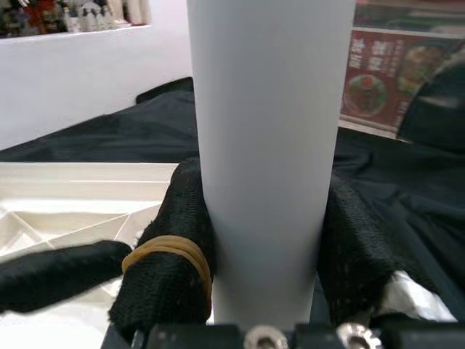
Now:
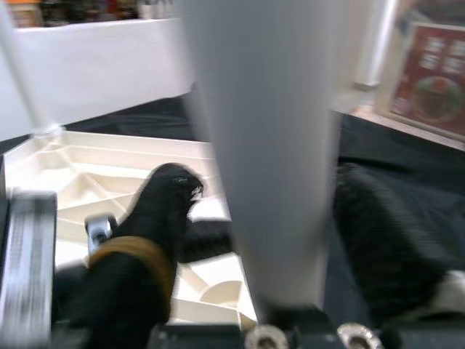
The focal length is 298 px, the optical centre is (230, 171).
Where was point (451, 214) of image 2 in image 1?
[392, 202]
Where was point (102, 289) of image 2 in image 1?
on the gripper
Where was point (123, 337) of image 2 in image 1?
on the gripper
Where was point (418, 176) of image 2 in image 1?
[359, 169]
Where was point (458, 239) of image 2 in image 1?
[400, 226]
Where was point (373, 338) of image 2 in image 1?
on the gripper
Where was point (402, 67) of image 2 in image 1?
hidden
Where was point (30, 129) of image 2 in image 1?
out of view
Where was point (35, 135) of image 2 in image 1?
out of view
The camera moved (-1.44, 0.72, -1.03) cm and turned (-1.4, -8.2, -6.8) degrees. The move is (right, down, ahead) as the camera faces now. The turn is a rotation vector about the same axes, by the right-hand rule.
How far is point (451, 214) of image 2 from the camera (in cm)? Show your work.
Match in image 1: (392, 202)
Lens distortion: small
With the camera's turn undone = (392, 202) rotated by (1.4, 8.2, 6.8) degrees = (447, 221)
Parallax in y = 221 - 214 = 7 px, too small to triangulate
Depth by eye ≈ 37.6 cm
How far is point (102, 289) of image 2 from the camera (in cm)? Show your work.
Match in image 1: it moves with the camera, so can't triangulate
Depth by eye ≈ 6.3 cm
